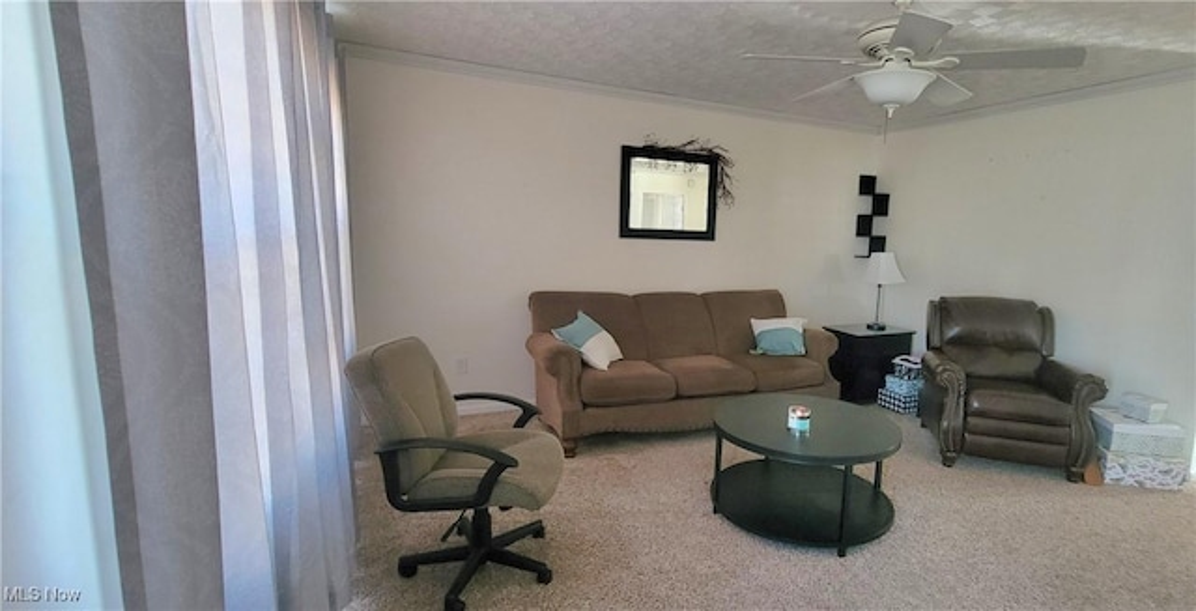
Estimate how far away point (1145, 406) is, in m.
3.25
